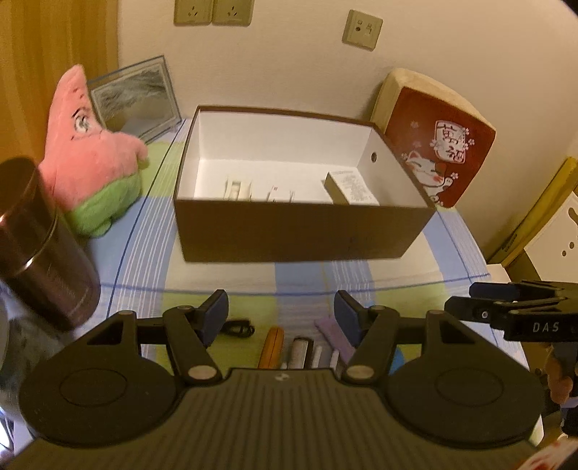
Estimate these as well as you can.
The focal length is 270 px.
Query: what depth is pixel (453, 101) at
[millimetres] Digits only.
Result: 399
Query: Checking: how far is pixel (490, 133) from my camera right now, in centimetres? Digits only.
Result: 39.0
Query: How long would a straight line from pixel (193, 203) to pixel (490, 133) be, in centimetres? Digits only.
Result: 54.6
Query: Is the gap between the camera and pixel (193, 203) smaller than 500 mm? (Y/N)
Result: Y
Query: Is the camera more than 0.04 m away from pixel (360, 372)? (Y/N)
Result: Y
